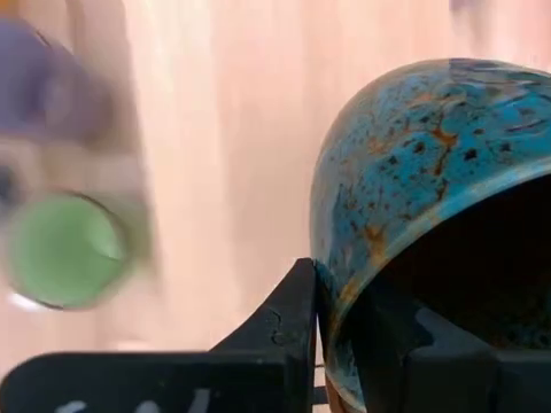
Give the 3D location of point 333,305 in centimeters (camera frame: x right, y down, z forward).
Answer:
(1.3, 2.2, 8.2)

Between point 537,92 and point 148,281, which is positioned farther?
point 148,281

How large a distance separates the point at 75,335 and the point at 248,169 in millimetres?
290

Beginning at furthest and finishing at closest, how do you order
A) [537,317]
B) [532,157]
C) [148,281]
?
[148,281] > [537,317] > [532,157]

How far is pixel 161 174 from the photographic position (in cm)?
22.9

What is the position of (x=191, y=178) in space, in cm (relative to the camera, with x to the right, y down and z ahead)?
(-5.1, -1.7, 23.0)

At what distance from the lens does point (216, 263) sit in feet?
0.769

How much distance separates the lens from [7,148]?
376mm

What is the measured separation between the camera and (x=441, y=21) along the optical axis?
221mm

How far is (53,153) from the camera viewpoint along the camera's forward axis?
0.376 metres

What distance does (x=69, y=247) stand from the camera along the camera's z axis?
0.890 feet

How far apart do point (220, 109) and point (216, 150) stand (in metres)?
0.025

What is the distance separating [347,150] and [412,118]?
0.020 meters

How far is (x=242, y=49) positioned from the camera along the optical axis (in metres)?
0.225

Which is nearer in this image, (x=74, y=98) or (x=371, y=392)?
(x=371, y=392)

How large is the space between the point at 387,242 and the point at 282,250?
165 mm

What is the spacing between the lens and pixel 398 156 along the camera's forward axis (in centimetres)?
8.4
